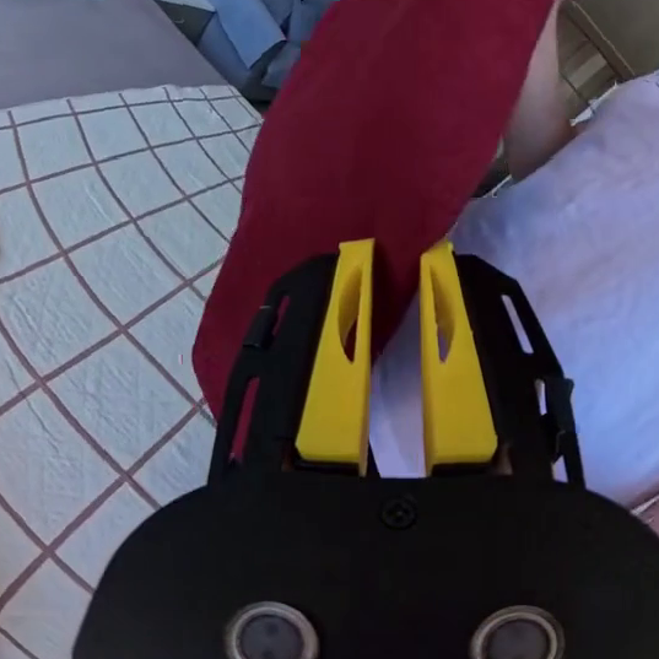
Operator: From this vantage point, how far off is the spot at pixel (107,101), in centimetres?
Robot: 95.6
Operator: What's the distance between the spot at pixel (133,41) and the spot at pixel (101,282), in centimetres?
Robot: 140.2
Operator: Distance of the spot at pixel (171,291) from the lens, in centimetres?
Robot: 86.8
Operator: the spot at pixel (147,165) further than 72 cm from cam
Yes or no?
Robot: Yes.
